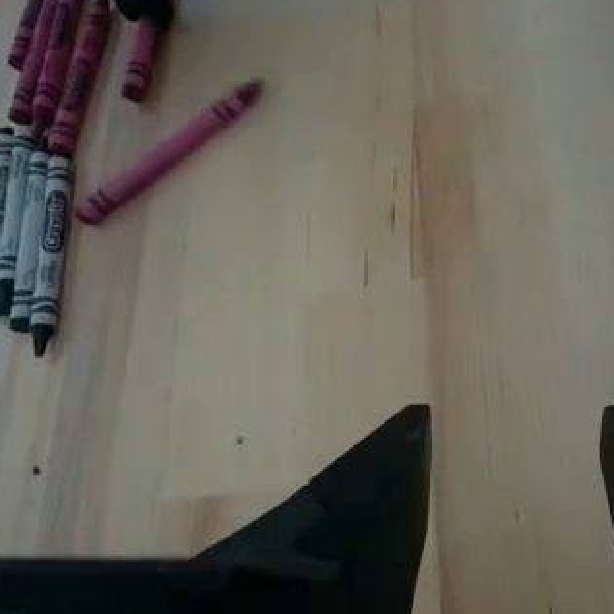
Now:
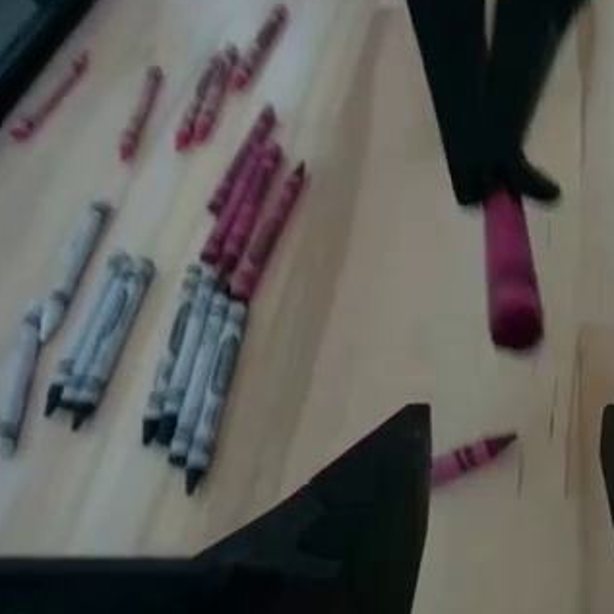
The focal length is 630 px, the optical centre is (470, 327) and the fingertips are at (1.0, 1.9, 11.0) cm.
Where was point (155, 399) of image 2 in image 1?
out of view
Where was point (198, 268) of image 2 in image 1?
[9, 128]
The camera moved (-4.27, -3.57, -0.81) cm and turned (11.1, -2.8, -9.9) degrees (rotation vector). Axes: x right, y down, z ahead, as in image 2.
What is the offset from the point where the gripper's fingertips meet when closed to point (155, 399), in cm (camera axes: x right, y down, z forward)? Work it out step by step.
In image 1: out of view, so can't triangulate
Estimated depth ≈ 26.5 cm
Right of the camera ≈ -13.4 cm
Down from the camera ≈ 3.1 cm
Offset = (right, down, depth) - fingertips = (-13.4, 3.1, 26.5) - (1.0, 1.9, 11.0) = (-14.4, 1.2, 15.5) cm
Between the fingers? no
